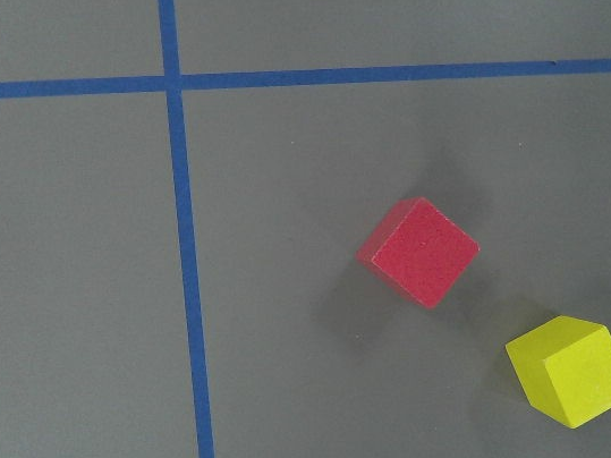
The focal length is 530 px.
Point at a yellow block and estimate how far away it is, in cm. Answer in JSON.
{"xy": [567, 363], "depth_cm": 33.4}
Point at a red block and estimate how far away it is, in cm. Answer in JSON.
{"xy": [416, 249], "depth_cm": 31.8}
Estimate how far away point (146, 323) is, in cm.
34.7
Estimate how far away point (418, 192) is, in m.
0.368
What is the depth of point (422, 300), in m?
0.321
